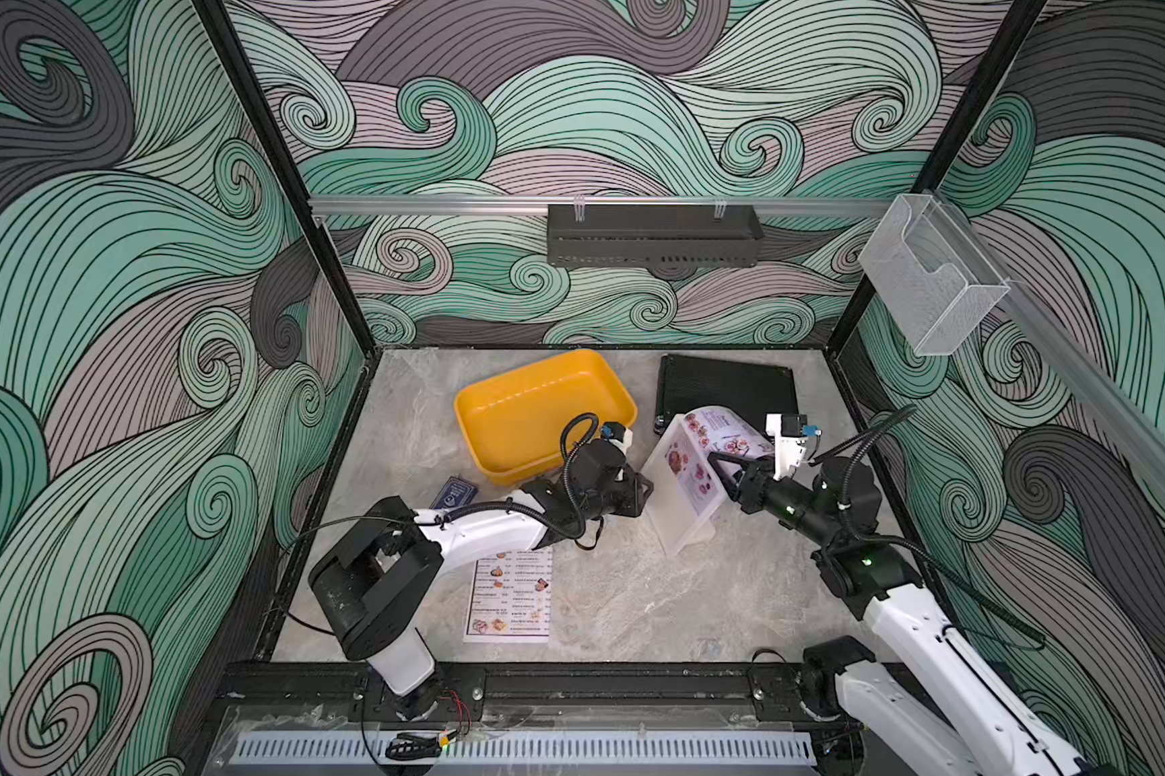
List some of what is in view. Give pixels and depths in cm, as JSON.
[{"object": "dim sum menu sheet", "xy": [511, 592], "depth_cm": 85.2}, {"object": "white slotted cable duct", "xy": [545, 747], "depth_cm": 71.1}, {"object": "blue playing card box", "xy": [455, 492], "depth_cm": 95.5}, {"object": "black base mounting rail", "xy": [254, 685], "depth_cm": 77.6}]
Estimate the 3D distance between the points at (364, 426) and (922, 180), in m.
1.230
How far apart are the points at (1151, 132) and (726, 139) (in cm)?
53.7
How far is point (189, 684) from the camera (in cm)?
70.2
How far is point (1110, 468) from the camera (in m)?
0.628
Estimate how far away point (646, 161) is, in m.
0.922
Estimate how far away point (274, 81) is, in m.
0.818
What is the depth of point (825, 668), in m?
0.648
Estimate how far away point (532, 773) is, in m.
0.689
